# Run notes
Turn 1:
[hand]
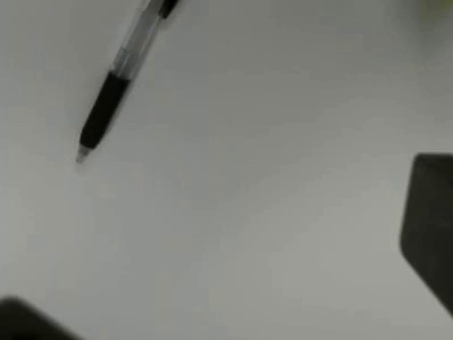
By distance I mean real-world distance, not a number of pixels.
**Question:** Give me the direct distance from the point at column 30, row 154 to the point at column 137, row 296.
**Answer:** Looks like 10.2 centimeters.

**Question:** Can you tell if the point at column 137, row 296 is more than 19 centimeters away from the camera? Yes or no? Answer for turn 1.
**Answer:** Yes

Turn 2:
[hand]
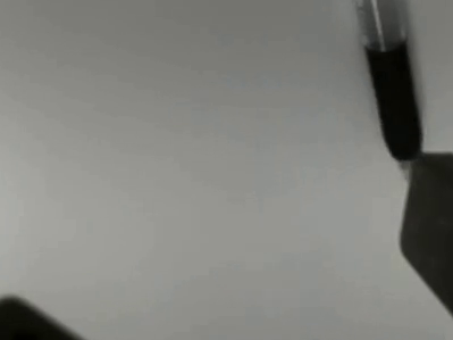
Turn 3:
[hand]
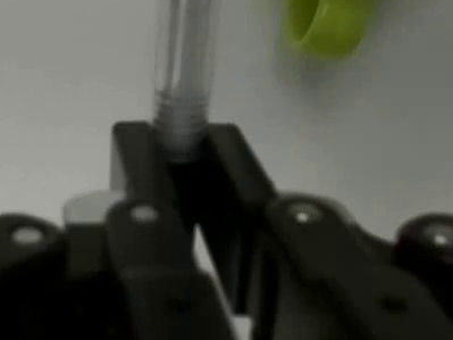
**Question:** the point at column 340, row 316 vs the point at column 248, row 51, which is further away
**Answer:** Farther: the point at column 248, row 51

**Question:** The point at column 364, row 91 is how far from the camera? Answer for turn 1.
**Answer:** The camera is 42.4 centimeters from the point at column 364, row 91.

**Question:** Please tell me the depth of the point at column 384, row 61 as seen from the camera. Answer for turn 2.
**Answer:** About 24.7 centimeters from the camera.

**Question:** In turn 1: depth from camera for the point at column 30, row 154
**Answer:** It's roughly 40.8 centimeters from the lens.

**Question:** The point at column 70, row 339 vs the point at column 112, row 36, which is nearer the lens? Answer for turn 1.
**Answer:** The point at column 70, row 339 is nearer.

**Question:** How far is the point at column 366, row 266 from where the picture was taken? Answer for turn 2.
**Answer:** Around 30.3 centimeters.

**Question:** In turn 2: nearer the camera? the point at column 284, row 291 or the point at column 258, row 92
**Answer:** The point at column 258, row 92, I think.

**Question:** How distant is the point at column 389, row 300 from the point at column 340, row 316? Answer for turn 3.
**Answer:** Around 0.7 centimeters.

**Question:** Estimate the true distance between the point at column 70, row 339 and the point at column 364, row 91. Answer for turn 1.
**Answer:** Estimated: 34.5 centimeters.

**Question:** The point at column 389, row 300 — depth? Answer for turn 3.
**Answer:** Maybe 10.8 centimeters.

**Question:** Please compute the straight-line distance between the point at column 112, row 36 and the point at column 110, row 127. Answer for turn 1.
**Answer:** Best guess: 4.7 centimeters.

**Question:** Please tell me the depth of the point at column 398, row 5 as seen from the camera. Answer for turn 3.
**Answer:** Maybe 36.9 centimeters.

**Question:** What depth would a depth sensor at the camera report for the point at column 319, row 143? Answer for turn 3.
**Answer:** It's roughly 38.5 centimeters from the lens.

